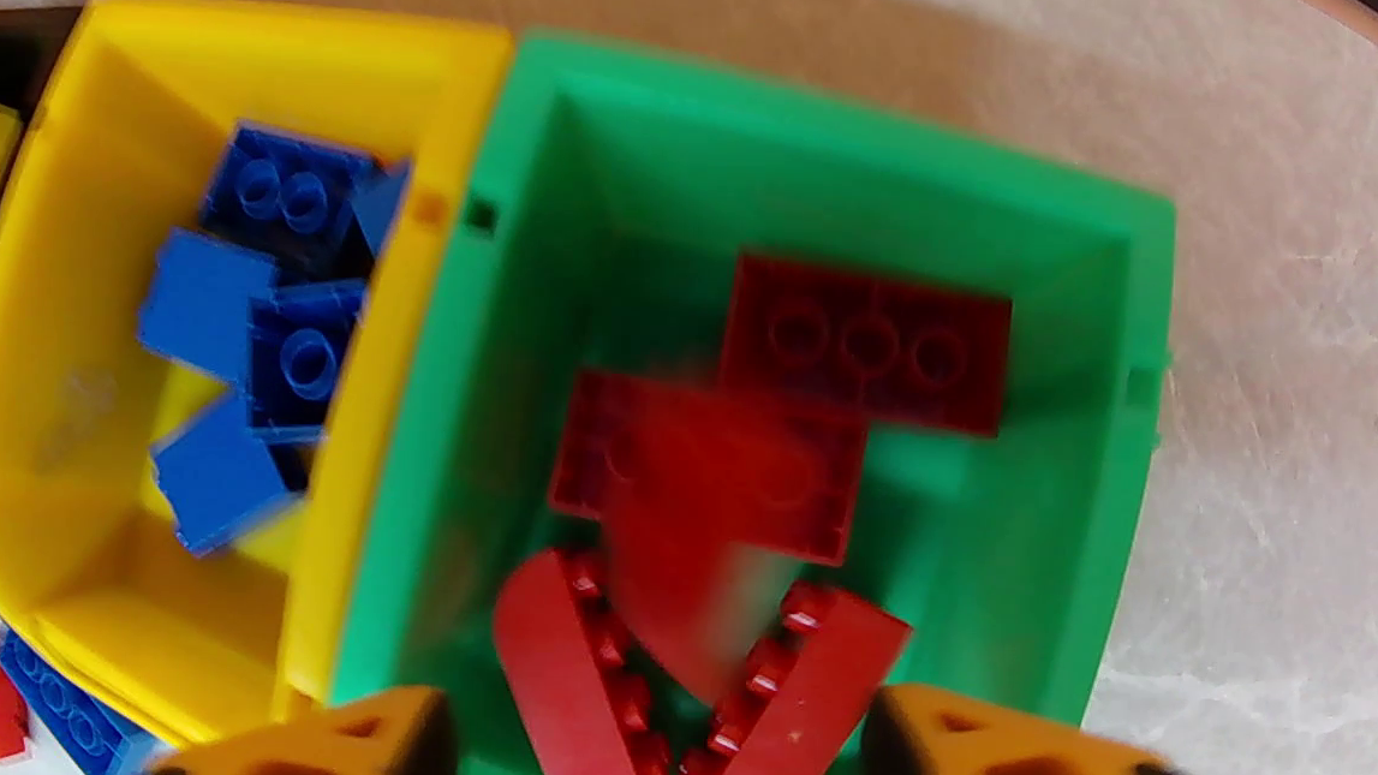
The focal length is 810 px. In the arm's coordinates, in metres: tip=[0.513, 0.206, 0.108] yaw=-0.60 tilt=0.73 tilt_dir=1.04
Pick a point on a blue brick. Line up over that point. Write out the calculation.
Blue brick: pixel (222, 478)
Going straight down, the gripper lands at: (669, 619)
Offset right in the image ≈ -0.114 m
Offset up in the image ≈ 0.027 m
Image right, in the arm's axes = (cos(yaw), sin(yaw)) = (cos(-0.60), sin(-0.60)) = (0.825, -0.565)
Image up, in the arm's axes = (-sin(yaw), cos(yaw)) = (0.565, 0.825)
Move = offset right × image right + offset up × image up = -0.114 × (0.825, -0.565) + 0.027 × (0.565, 0.825) = (-0.079, 0.087) m
Goal = tip + move = (0.513, 0.206) + (-0.079, 0.087) = (0.434, 0.293) m
Length of the move = √((-0.079)² + 0.087²) = 0.118 m
Lined up to begin with (within 0.02 m)? 0.118 ≥ 0.02, so no
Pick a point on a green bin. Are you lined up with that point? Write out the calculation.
Green bin: pixel (627, 171)
Going straight down, the gripper lands at: (669, 619)
Offset right in the image ≈ -0.006 m
Offset up in the image ≈ 0.089 m
Image right, in the arm's axes = (cos(yaw), sin(yaw)) = (cos(-0.60), sin(-0.60)) = (0.825, -0.565)
Image up, in the arm's axes = (-sin(yaw), cos(yaw)) = (0.565, 0.825)
Move = offset right × image right + offset up × image up = -0.006 × (0.825, -0.565) + 0.089 × (0.565, 0.825) = (0.045, 0.077) m
Goal = tip + move = (0.513, 0.206) + (0.045, 0.077) = (0.558, 0.283) m
Length of the move = √(0.045² + 0.077²) = 0.089 m
Lined up (within 0.02 m)? 0.089 ≥ 0.02, so no
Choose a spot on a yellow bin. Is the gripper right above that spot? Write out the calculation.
Yellow bin: pixel (51, 512)
Going straight down, the gripper lands at: (669, 619)
Offset right in the image ≈ -0.162 m
Offset up in the image ≈ 0.012 m
Image right, in the arm's axes = (cos(yaw), sin(yaw)) = (cos(-0.60), sin(-0.60)) = (0.825, -0.565)
Image up, in the arm's axes = (-sin(yaw), cos(yaw)) = (0.565, 0.825)
Move = offset right × image right + offset up × image up = -0.162 × (0.825, -0.565) + 0.012 × (0.565, 0.825) = (-0.127, 0.101) m
Goal = tip + move = (0.513, 0.206) + (-0.127, 0.101) = (0.386, 0.307) m
Length of the move = √((-0.127)² + 0.101²) = 0.162 m
Lined up (within 0.02 m)? 0.162 ≥ 0.02, so no
